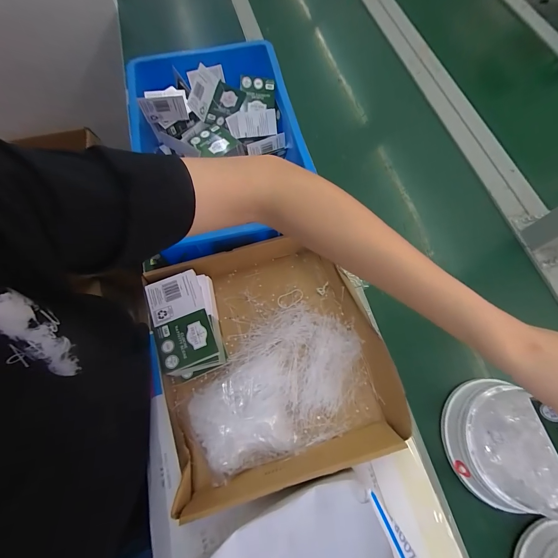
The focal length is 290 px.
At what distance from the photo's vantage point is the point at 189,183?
22.8 cm

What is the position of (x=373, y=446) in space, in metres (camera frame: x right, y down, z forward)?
(0.110, 0.195, 0.336)

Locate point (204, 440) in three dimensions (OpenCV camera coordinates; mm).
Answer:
(-93, 201, 361)

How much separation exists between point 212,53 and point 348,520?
29.68 inches

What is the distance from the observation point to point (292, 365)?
1.336 feet

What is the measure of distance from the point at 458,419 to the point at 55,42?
1.487 m

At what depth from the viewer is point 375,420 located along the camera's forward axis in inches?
15.24

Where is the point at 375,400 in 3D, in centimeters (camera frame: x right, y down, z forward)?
(13.2, 16.7, 39.8)

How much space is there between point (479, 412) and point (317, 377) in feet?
0.690

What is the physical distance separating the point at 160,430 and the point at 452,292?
1.302 ft

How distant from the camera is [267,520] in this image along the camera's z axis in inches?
11.97

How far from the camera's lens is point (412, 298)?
10.22 inches

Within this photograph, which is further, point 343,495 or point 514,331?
point 343,495

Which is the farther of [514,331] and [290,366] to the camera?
[290,366]

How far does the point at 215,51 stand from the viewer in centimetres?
55.2

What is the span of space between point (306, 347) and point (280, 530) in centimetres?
20.1

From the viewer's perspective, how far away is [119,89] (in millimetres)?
1036

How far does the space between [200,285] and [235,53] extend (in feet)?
1.570

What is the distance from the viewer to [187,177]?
0.755ft

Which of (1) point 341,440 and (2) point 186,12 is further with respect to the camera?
(2) point 186,12

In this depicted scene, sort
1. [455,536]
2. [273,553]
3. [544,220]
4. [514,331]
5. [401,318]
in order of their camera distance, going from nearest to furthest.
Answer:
1. [514,331]
2. [273,553]
3. [455,536]
4. [544,220]
5. [401,318]

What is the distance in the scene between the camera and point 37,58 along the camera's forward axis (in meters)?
1.014

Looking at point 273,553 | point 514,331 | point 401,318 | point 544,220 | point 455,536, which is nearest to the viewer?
point 514,331
